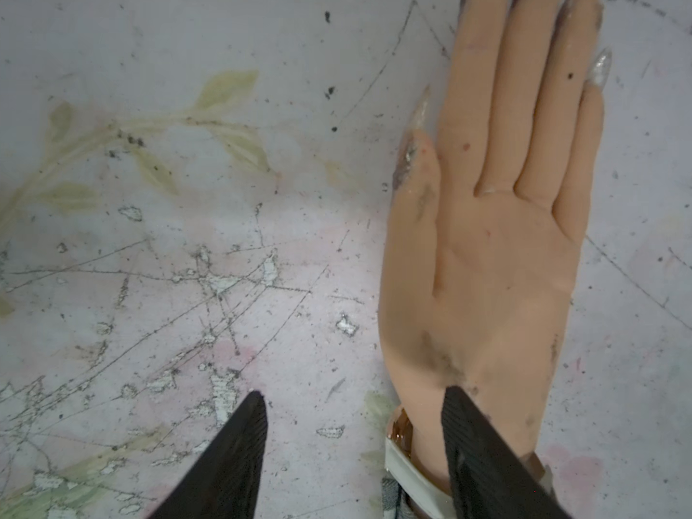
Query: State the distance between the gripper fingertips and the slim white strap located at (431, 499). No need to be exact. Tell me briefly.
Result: 66 millimeters.
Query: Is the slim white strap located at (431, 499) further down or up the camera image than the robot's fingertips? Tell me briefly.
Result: The slim white strap located at (431, 499) is further down in the camera image.
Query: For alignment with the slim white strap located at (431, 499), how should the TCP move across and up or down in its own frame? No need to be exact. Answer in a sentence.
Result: Move 30 millimeters to the right and 58 millimeters down.
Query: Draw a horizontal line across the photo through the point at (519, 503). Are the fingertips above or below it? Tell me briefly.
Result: In the photo, the fingertips are above the point at (519, 503).
